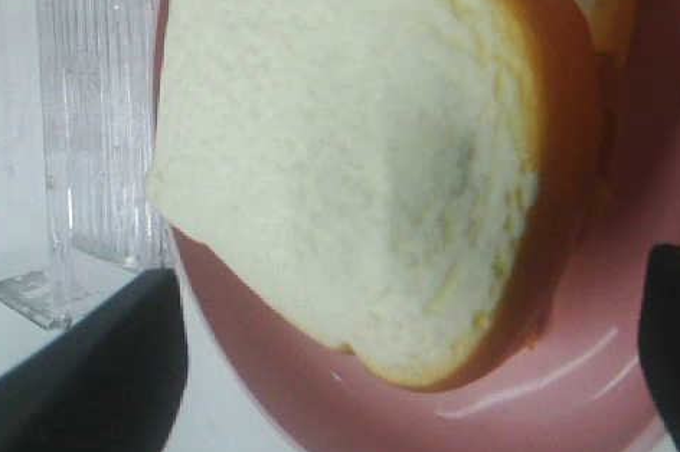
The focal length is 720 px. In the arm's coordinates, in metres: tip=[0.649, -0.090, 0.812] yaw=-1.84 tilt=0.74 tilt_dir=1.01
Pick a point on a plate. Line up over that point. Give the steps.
Plate: at (561, 418)
Going straight down, the gripper lands at: (479, 269)
Offset right in the image ≈ -0.002 m
Offset up in the image ≈ -0.052 m
Image right, in the arm's axes = (cos(yaw), sin(yaw)) = (cos(-1.84), sin(-1.84)) = (-0.266, -0.964)
Image up, in the arm's axes = (-sin(yaw), cos(yaw)) = (0.964, -0.266)
Move = offset right * image right + offset up * image up = -0.002 * (-0.266, -0.964) + (-0.052) * (0.964, -0.266) = (-0.050, 0.016) m
New position = tip + move = (0.649, -0.090) + (-0.050, 0.016) = (0.599, -0.074) m
Distance to move = sqrt((-0.050)^2 + 0.016^2) = 0.052 m
Lined up to begin with (within 0.02 m)? 0.052 >= 0.02, so no
